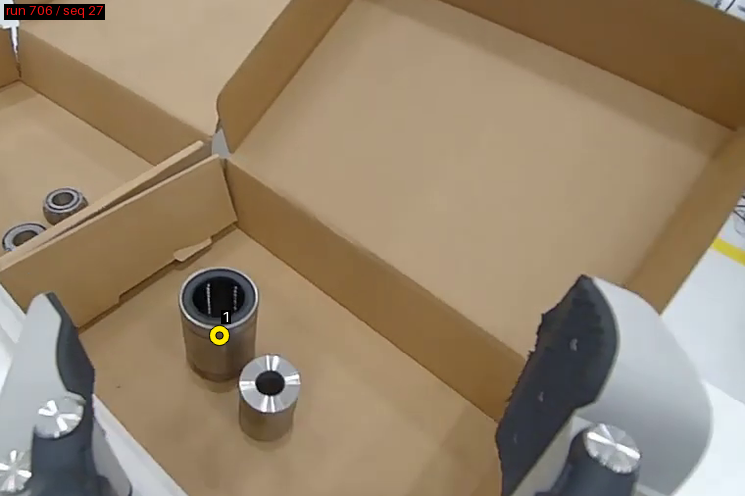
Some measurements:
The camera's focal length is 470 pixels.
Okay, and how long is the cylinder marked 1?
Approximately 8.1 centimetres.
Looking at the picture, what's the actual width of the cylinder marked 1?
Approximately 4.5 centimetres.
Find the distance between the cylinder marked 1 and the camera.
Approximately 28.5 centimetres.
